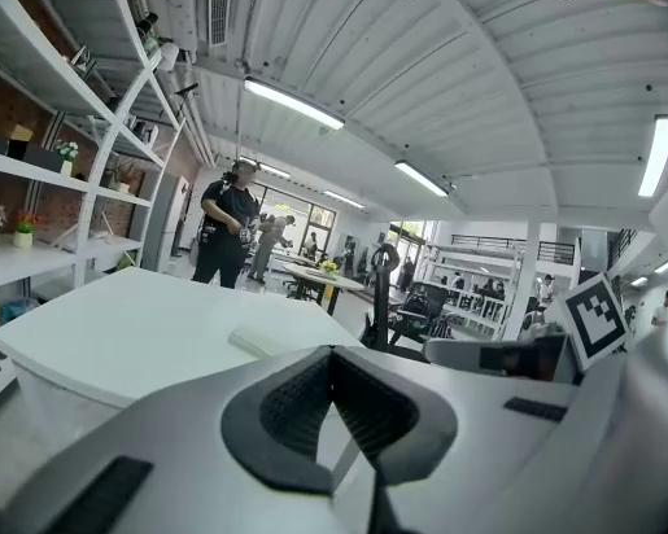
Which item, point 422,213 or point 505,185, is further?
point 422,213

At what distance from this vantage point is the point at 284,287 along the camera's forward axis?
4396mm

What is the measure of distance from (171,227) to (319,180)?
10.700 feet

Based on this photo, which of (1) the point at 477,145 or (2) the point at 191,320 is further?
(1) the point at 477,145

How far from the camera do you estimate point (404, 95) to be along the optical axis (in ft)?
5.363

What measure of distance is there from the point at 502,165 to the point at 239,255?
141.90 inches

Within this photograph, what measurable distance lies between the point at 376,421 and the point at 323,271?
2.105 metres

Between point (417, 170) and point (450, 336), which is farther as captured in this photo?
point (450, 336)

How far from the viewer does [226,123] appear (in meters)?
2.895

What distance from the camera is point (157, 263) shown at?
2180mm

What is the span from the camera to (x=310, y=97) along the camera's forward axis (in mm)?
1977

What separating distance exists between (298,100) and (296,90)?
52.7cm

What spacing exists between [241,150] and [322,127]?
2363 mm

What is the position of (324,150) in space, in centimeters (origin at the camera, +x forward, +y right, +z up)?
(333.2, -16.3, 219.8)

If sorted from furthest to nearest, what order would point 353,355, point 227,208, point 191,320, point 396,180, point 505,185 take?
point 396,180
point 505,185
point 227,208
point 191,320
point 353,355

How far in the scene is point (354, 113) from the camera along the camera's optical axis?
2.146 m

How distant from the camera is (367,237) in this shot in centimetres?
472.6

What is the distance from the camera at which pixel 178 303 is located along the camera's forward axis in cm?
46.2

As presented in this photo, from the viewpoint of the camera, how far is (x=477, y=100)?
132.6 centimetres

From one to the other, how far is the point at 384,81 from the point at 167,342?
2.574m

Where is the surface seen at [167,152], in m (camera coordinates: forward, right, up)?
(1.435, -1.714, 1.160)

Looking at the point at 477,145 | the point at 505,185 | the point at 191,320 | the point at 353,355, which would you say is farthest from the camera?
the point at 505,185

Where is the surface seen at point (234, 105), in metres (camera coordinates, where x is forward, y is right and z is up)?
(2.319, -1.595, 2.570)
